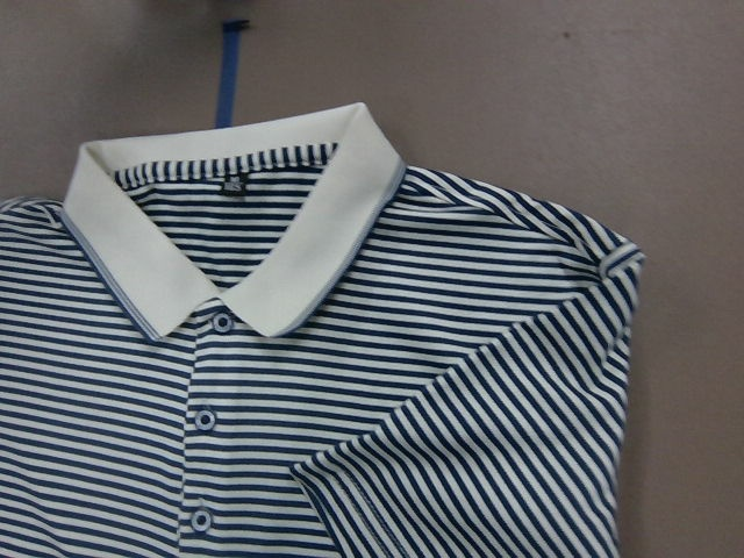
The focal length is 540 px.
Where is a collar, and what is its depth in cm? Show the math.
Pixel: (148, 273)
Edges: (86, 253), (378, 210)
Apparent span = √((378 - 86)² + (253 - 210)²) = 295 px
Physical span ≈ 16.5 cm
Distance = focal length · physical span / apparent span = 540 · 16.5 / 295 = 30.2 cm
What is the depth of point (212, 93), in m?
0.312
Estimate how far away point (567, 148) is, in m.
0.273
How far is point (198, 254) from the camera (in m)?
0.298
